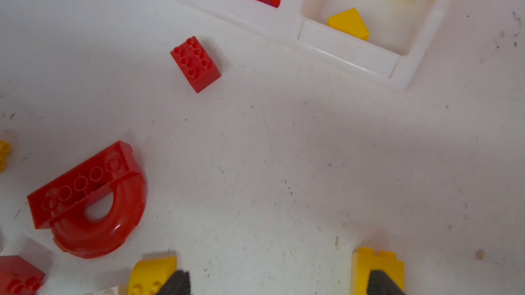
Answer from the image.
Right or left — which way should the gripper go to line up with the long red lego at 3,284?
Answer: left
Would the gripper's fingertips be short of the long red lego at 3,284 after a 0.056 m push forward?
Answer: yes
